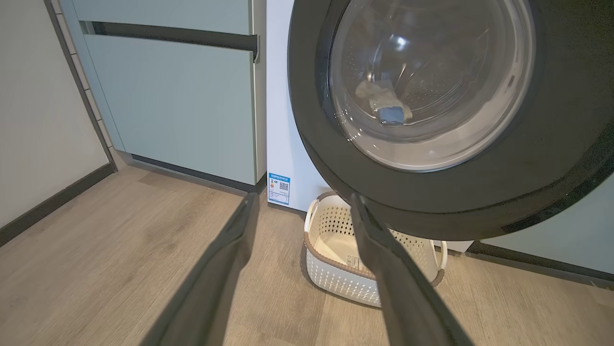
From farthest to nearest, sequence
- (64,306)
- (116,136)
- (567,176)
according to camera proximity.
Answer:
1. (116,136)
2. (64,306)
3. (567,176)

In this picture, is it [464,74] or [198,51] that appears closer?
[464,74]

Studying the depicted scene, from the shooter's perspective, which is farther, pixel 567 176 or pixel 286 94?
pixel 286 94

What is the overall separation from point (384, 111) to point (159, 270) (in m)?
0.66

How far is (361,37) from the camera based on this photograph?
441 millimetres

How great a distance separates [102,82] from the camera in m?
0.67

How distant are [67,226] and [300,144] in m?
0.74

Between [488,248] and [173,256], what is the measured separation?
856 mm

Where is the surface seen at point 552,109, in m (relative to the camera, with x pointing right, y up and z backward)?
(0.248, 0.059, -0.225)

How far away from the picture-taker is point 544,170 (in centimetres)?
23.1

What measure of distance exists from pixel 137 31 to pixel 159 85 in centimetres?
13.0

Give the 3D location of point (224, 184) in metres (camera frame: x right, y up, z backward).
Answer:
(-0.290, -0.058, -0.827)

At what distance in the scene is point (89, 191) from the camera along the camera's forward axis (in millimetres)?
791

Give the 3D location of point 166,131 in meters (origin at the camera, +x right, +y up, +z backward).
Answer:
(-0.426, 0.111, -0.708)

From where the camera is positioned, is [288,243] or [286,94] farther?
[288,243]

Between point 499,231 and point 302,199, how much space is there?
501 millimetres

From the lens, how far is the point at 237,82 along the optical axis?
0.55 m

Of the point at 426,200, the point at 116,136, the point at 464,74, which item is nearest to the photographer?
the point at 426,200

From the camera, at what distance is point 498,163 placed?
0.907ft

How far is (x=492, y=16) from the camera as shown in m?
0.36

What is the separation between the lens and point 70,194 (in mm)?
733

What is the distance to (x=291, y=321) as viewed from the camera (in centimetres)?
50.1

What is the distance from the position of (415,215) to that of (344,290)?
0.26 m
